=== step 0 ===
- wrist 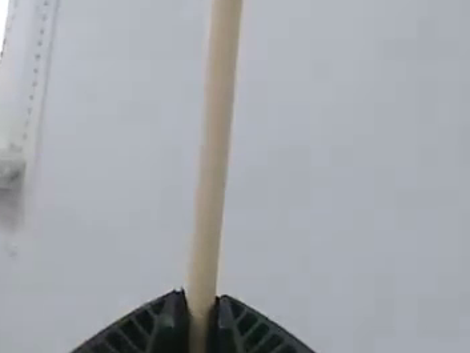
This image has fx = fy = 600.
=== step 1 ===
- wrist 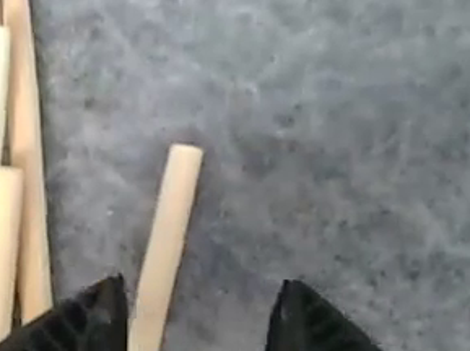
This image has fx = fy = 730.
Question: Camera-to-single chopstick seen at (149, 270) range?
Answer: ~131 mm

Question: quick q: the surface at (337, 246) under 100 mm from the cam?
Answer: No

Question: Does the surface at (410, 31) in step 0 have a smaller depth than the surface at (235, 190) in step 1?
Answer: No

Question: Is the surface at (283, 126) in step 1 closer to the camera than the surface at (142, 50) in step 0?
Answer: Yes

